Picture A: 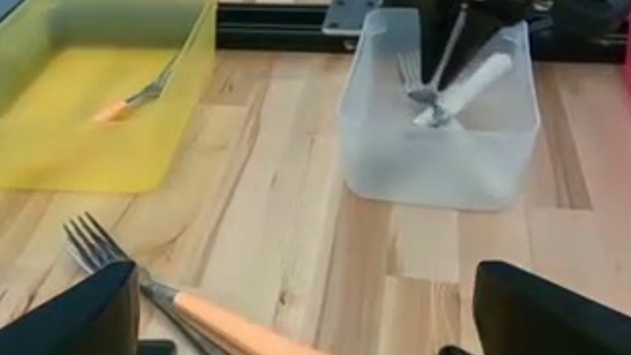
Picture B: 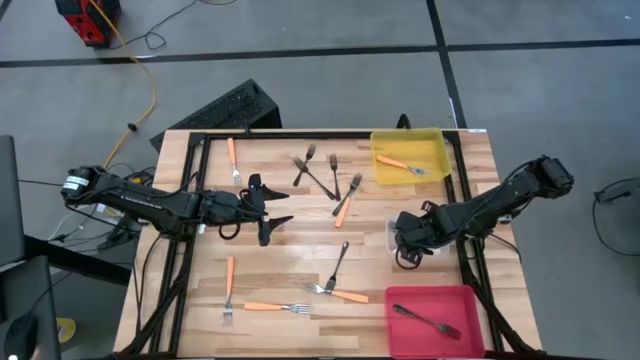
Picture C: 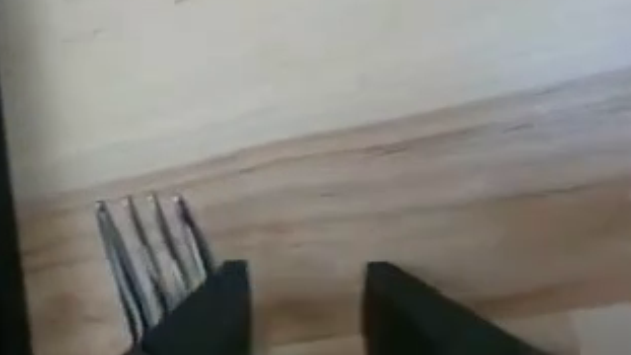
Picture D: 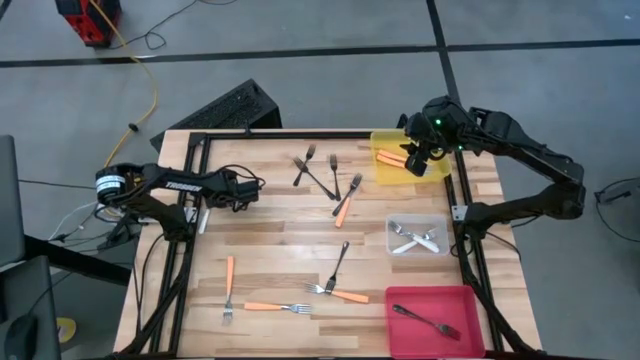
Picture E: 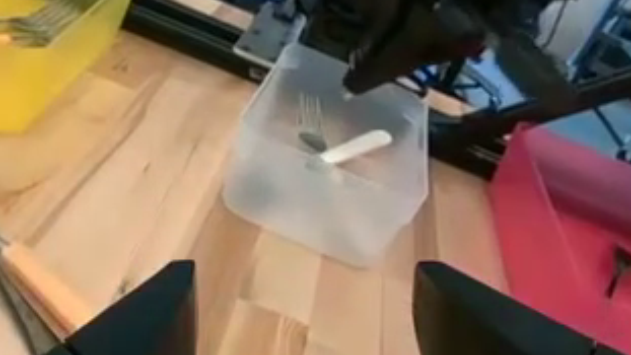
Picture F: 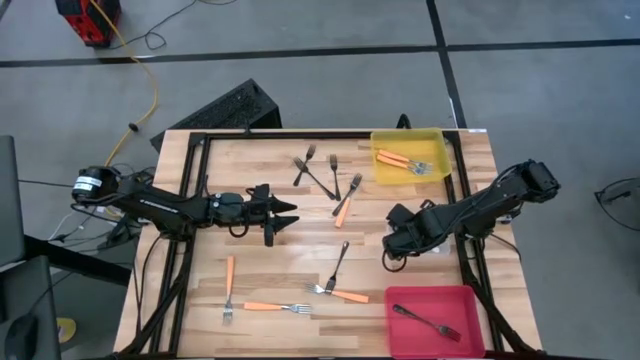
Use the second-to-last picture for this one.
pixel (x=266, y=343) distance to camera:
35 centimetres
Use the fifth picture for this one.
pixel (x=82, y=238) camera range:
35 centimetres
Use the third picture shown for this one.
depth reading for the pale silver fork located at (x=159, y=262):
13 centimetres
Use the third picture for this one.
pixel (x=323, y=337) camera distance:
11 centimetres
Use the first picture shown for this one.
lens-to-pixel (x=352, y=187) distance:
47 centimetres
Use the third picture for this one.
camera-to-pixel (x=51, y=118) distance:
14 centimetres
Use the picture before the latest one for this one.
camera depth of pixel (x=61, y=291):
30 centimetres
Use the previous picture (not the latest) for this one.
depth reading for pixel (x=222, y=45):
62 centimetres
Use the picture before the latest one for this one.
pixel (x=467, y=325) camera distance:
9 centimetres
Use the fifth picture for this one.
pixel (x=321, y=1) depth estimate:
58 centimetres
